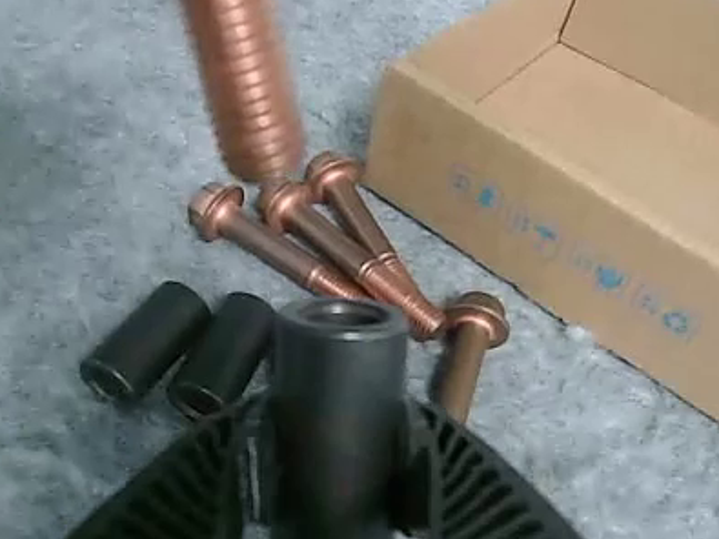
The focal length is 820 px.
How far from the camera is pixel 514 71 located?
0.343 meters

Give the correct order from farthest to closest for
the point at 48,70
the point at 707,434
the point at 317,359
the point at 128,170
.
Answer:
the point at 48,70, the point at 128,170, the point at 707,434, the point at 317,359

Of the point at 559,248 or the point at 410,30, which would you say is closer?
the point at 559,248

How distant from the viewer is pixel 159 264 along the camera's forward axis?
0.826ft

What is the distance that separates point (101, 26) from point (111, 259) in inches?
4.97

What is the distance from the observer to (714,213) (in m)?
0.306

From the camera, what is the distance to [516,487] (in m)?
0.104

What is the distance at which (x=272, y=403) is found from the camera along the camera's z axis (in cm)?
12.1

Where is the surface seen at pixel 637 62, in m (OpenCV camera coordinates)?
(0.120, -0.089, 0.352)

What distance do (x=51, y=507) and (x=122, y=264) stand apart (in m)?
0.078

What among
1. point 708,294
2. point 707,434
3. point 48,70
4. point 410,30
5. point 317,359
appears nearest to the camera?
point 317,359

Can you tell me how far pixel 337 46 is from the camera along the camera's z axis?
1.139 ft

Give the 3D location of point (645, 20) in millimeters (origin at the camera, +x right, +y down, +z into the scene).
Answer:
(119, -104, 340)

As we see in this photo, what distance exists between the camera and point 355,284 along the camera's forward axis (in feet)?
0.815

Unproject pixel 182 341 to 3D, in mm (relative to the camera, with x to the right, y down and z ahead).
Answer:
(-48, 19, 222)

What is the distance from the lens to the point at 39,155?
27.6 centimetres

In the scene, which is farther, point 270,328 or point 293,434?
point 270,328

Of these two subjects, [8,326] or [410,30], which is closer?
[8,326]

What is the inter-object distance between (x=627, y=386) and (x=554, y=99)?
0.466ft

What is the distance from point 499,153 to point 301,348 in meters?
0.142

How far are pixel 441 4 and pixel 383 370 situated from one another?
30.4 centimetres

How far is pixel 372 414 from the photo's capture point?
0.116 m

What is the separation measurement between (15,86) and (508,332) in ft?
0.640
